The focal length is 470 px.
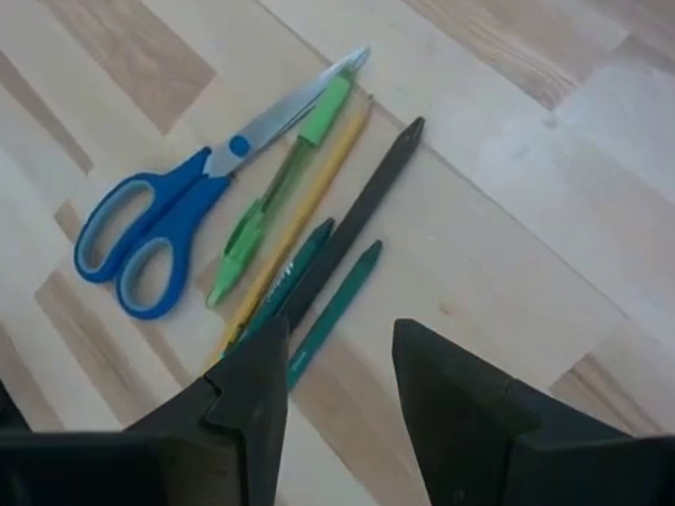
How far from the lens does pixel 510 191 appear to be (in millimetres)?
215

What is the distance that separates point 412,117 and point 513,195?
0.059 metres

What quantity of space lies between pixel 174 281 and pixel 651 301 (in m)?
0.217

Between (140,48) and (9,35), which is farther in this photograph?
(9,35)

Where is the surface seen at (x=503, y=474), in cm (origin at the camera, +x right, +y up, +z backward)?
(2.2, -2.9, -6.3)

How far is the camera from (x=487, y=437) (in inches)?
2.60

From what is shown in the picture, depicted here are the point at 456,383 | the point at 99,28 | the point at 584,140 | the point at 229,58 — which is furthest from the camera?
the point at 99,28

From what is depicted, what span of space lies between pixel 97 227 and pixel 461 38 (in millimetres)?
220

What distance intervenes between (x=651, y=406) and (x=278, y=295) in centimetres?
16.3

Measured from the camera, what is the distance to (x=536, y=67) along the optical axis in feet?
0.712

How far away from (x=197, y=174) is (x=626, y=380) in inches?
8.63

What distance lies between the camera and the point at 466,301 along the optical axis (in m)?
0.216

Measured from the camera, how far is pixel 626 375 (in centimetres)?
19.8

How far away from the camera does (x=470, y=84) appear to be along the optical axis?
0.223 m

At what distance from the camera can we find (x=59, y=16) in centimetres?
29.1

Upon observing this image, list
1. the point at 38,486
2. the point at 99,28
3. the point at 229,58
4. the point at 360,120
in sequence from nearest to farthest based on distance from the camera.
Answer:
the point at 38,486 < the point at 360,120 < the point at 229,58 < the point at 99,28

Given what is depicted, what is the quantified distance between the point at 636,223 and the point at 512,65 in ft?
0.283

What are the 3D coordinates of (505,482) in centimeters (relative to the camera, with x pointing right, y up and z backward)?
(2.2, -3.0, -6.3)

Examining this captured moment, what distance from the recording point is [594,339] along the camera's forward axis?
0.202 metres

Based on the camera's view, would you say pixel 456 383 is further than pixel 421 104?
No

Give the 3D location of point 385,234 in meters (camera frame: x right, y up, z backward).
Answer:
(0.022, 0.009, -0.227)

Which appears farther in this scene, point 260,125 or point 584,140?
point 260,125

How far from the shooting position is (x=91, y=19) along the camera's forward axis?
11.19 inches
